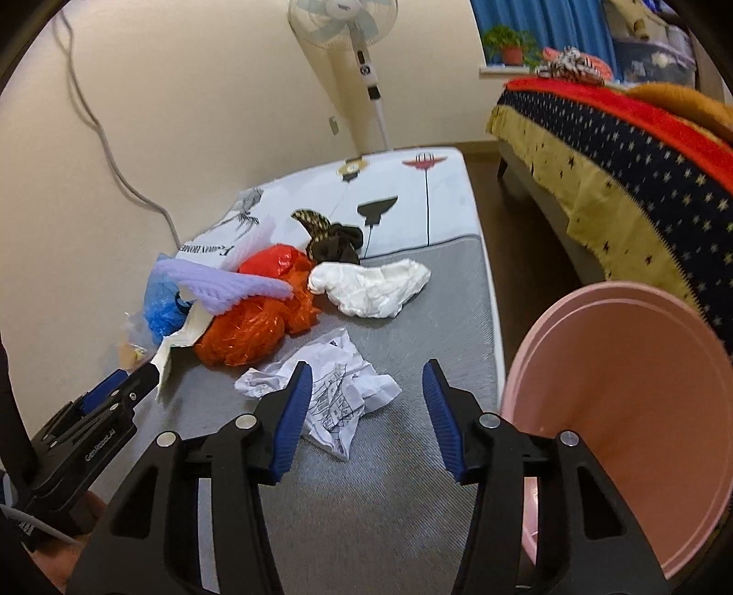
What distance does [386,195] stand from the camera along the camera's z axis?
36.5cm

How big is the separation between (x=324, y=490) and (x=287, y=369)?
7.9 centimetres

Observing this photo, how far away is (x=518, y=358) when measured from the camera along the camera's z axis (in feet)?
0.530

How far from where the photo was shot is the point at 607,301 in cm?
17.6

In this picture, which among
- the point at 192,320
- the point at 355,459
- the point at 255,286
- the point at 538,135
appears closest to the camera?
the point at 355,459

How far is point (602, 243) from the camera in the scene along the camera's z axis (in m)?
0.310

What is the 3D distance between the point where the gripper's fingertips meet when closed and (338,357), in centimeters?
4.5

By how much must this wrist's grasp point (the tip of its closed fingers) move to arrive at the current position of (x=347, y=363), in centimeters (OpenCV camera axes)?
(-1.2, 0.0, 3.2)

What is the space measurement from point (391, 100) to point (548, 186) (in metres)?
1.036

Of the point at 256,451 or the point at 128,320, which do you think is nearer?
the point at 256,451

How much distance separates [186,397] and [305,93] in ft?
3.591

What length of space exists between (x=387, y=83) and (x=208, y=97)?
101.5 cm

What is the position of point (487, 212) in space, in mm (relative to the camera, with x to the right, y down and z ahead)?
(447, -328, 937)

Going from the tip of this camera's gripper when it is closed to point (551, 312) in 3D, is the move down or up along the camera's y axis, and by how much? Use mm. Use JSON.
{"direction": "up", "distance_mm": 28}

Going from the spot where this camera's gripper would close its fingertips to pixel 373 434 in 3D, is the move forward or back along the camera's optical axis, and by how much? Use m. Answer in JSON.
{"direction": "forward", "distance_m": 0.020}

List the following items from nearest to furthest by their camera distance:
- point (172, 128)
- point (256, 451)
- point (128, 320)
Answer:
point (256, 451) < point (128, 320) < point (172, 128)

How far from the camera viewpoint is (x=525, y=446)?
0.208 ft

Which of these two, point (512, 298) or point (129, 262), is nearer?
point (129, 262)

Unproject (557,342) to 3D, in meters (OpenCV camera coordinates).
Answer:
(0.152, 0.033, 0.185)

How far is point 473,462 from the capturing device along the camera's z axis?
0.201ft

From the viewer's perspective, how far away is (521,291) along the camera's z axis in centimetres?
65.9

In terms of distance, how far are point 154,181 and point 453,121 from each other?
1376mm

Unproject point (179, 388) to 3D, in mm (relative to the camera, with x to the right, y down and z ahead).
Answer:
(-178, 84, 217)

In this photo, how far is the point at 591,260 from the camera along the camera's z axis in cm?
35.9

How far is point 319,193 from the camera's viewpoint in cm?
44.9

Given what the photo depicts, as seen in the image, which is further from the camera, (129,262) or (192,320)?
(129,262)

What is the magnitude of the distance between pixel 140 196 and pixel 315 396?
435mm
